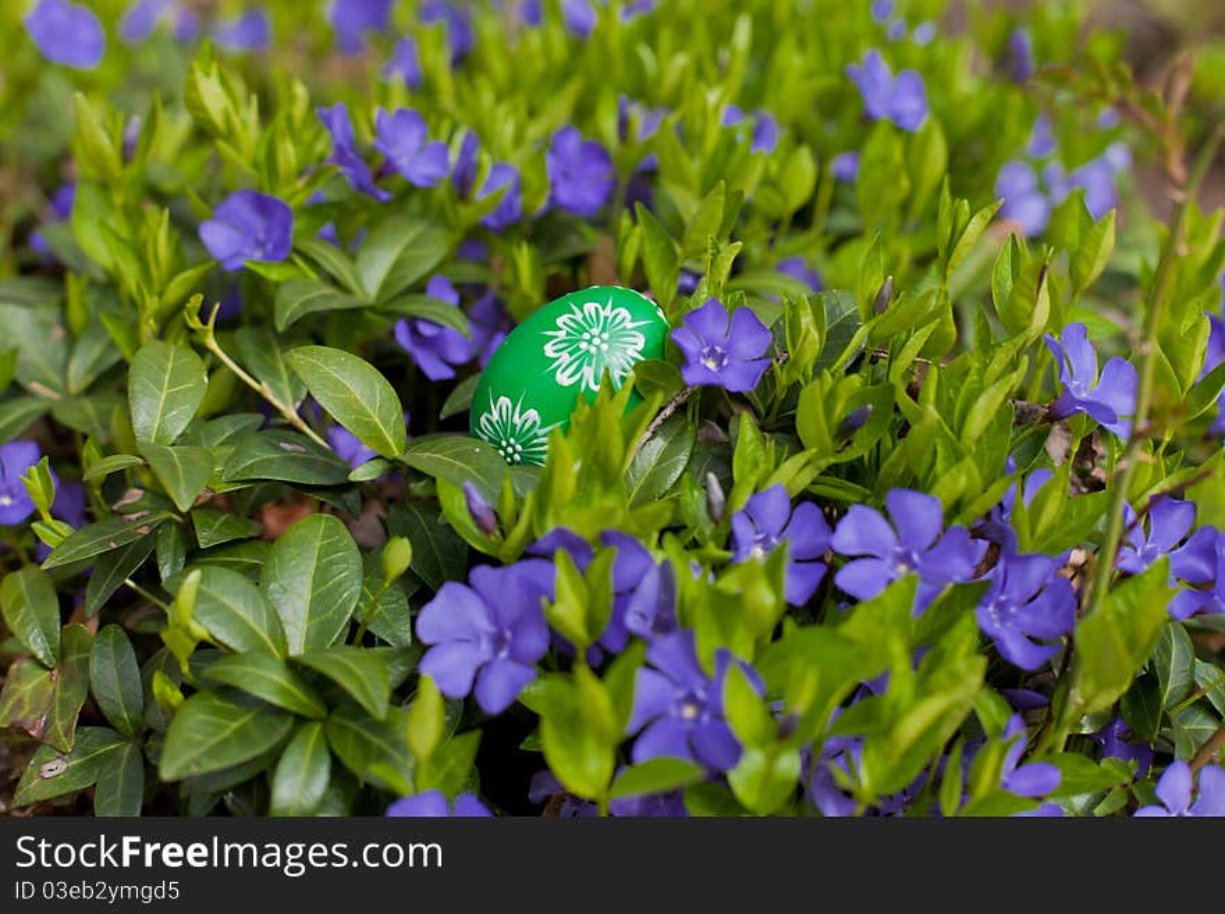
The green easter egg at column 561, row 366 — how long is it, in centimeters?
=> roughly 5.3 centimeters
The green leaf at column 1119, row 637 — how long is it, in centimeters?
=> roughly 3.6 centimeters
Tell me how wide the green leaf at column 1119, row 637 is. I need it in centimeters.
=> roughly 1.6 centimeters
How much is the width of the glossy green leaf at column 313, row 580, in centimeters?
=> roughly 2.3 centimeters
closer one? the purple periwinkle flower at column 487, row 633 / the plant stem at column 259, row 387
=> the purple periwinkle flower
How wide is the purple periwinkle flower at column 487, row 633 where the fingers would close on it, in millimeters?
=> roughly 34 millimeters
